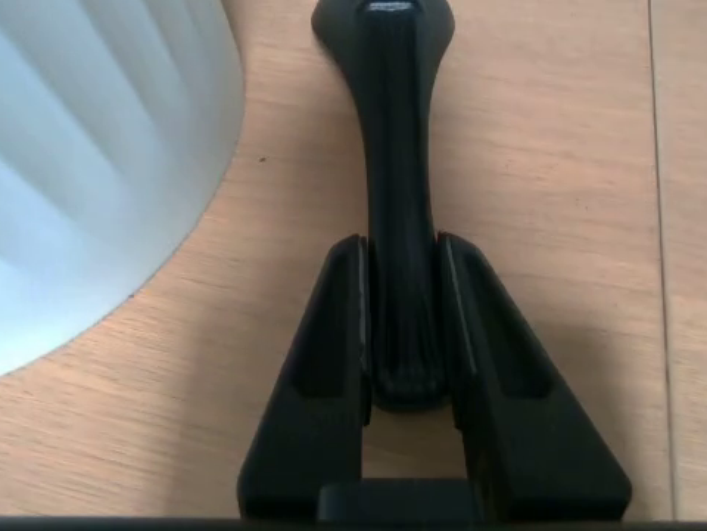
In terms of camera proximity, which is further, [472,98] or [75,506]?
[472,98]

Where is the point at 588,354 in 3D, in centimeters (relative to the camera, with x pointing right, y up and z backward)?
(5.8, -2.2, -11.7)

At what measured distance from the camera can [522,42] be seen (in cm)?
16.6

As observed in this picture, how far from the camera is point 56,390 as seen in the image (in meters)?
0.120

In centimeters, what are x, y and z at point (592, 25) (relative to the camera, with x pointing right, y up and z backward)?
(8.5, 8.5, -16.7)

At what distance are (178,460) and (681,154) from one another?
0.533 ft

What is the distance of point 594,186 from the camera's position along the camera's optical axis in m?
0.138

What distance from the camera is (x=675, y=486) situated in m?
0.103

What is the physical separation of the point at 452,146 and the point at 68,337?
0.121 meters

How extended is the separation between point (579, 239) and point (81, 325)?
5.39 inches

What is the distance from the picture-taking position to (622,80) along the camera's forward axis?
0.511 feet

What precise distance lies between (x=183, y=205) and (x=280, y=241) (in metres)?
0.029

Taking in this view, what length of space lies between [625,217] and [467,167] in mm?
46

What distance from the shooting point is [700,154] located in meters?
0.141

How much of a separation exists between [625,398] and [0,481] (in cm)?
14.6

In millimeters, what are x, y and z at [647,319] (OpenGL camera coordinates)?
(75, -14, -120)

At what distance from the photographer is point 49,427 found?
0.382 ft

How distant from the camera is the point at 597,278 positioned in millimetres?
125

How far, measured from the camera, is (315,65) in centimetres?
16.5

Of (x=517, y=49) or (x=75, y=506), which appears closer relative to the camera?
(x=75, y=506)
